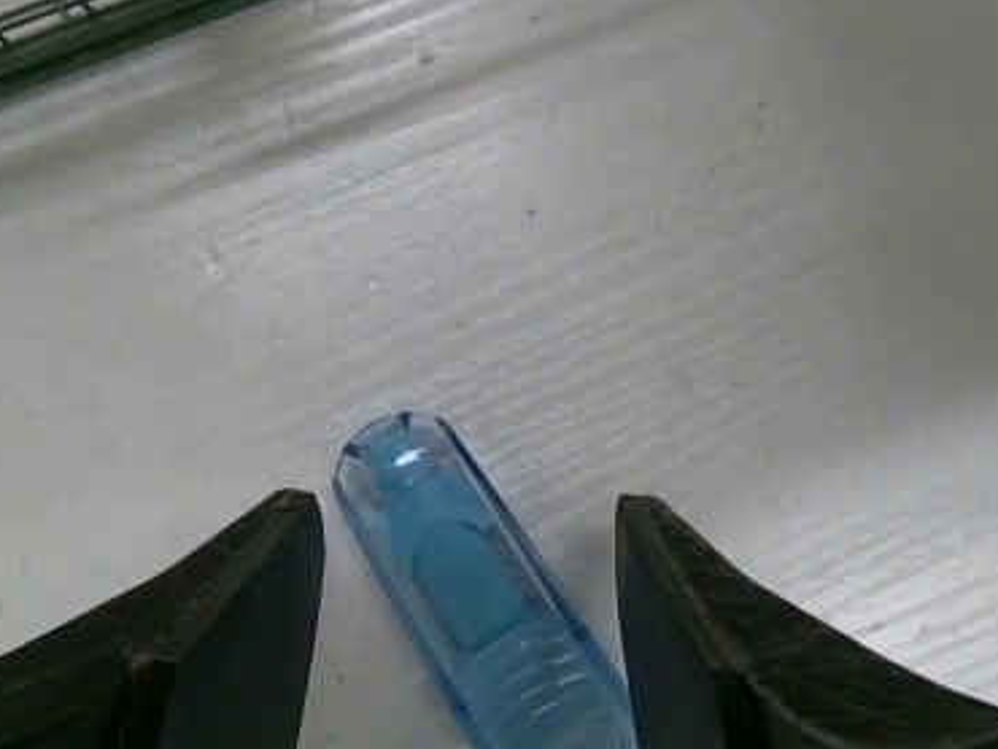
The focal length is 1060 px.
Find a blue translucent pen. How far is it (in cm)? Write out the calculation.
Pixel: (538, 699)
Endpoints: (447, 698), (582, 622)
Span in the image = √((582 - 447)² + (698 - 622)²) = 155 px
Real span ≈ 2.3 cm
Depth = focal length × real span / span in the image = 1060 × 2.3 / 155 = 15.7 cm
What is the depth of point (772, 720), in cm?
6.8
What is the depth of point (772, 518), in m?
0.17
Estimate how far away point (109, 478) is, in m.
0.16
